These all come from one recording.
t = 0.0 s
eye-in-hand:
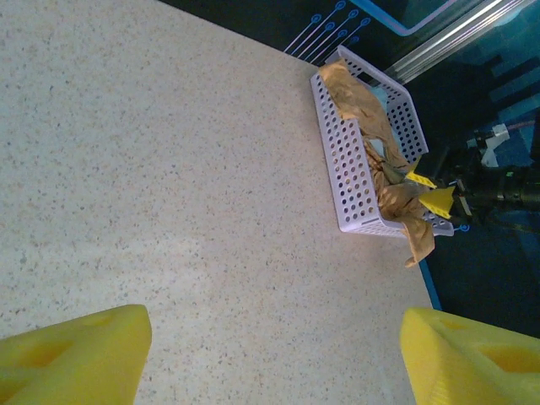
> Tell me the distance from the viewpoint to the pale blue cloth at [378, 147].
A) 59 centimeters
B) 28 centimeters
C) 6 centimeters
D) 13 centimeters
A)
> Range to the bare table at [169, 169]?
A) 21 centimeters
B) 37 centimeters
B)
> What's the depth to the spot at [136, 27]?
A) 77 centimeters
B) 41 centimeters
B)
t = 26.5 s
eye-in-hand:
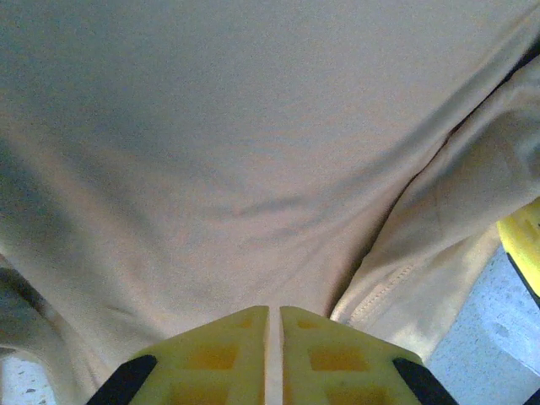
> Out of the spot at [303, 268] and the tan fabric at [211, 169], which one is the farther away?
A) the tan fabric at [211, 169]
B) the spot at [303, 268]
B)
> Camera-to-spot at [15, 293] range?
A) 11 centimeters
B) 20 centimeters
A)
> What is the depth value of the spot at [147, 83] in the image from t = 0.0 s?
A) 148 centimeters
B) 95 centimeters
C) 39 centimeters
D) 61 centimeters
C)
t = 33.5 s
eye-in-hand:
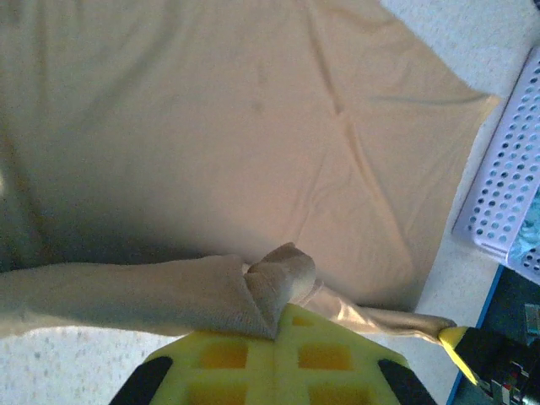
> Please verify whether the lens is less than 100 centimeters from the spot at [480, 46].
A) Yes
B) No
A)
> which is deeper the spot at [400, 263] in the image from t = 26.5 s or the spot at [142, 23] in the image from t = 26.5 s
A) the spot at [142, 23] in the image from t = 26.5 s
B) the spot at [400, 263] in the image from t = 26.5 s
B)
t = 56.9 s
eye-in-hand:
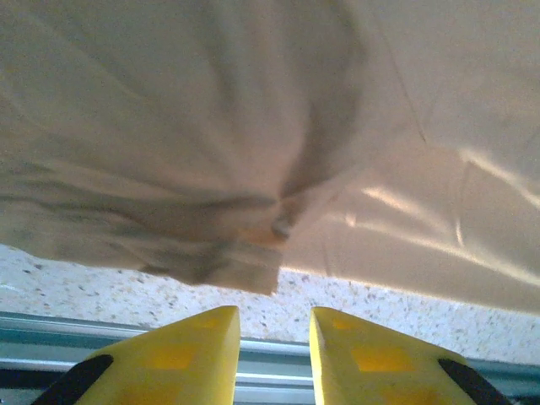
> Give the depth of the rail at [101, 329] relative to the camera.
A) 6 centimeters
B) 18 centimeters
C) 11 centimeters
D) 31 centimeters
B)
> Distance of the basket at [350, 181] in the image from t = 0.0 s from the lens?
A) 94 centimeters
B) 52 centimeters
B)
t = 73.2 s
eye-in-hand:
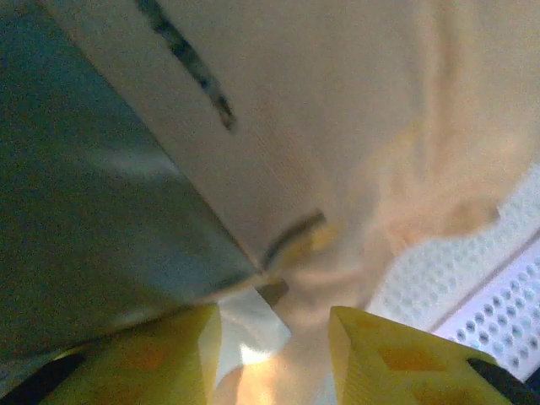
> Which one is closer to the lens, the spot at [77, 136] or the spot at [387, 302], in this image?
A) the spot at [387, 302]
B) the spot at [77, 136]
B)
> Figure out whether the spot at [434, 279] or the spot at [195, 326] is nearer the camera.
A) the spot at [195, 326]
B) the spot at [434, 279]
A)
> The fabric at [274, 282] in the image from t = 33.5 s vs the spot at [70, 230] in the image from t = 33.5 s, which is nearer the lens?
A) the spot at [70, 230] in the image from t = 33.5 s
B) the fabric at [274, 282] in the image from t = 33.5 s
B)
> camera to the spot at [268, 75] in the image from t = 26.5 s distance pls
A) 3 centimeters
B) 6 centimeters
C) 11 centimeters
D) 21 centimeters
C)
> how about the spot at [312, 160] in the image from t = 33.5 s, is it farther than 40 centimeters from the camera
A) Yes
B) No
B)
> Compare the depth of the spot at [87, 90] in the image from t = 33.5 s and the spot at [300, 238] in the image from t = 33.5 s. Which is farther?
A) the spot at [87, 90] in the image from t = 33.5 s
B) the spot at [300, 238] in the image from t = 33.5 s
B)
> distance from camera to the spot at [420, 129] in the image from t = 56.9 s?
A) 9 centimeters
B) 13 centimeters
B)
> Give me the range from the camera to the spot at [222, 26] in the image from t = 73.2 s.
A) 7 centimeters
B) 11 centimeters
A)
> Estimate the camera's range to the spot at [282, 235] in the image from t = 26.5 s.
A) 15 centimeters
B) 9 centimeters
A)
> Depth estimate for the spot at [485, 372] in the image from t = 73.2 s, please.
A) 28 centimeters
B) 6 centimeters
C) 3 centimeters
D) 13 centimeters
B)
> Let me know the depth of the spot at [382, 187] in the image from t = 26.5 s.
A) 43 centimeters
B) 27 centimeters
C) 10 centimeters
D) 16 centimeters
D)
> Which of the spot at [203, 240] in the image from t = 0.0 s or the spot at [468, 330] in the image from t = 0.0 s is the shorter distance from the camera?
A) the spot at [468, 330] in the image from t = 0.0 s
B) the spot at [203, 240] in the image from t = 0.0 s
A)
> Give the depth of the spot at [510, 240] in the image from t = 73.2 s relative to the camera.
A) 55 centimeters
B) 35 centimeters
B)
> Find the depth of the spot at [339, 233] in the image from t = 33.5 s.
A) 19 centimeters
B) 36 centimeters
B)
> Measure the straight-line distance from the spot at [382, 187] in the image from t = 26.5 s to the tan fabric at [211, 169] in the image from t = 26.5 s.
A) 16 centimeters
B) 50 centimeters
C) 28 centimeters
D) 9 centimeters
D)
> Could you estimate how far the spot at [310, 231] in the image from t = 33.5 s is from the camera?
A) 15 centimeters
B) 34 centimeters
B)
